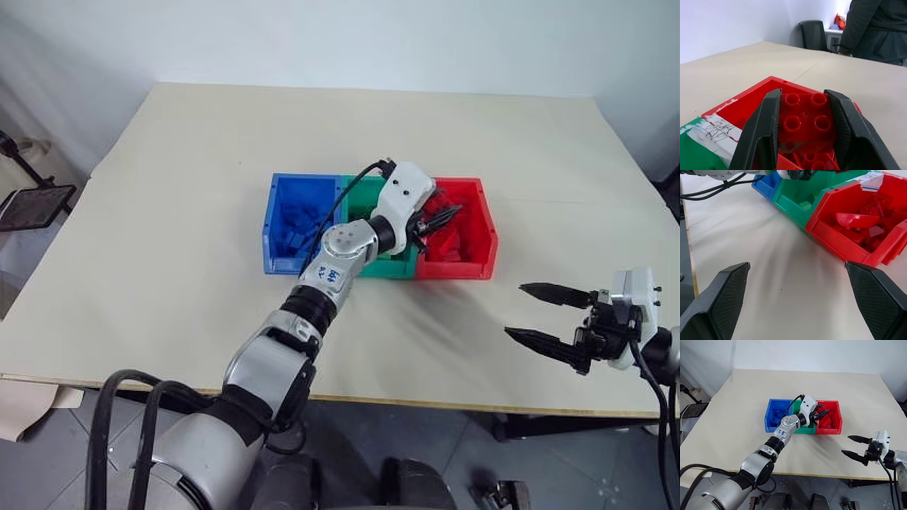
Under 20 centimeters from the camera, the square red block seen at x=806, y=118?
(a) No (b) Yes

b

How far away from the viewer does the spot at x=845, y=125 sit?
(a) 4 centimeters (b) 17 centimeters (c) 10 centimeters (d) 6 centimeters

d

What's the depth to the spot at x=786, y=19?
(a) 88 centimeters (b) 192 centimeters

a

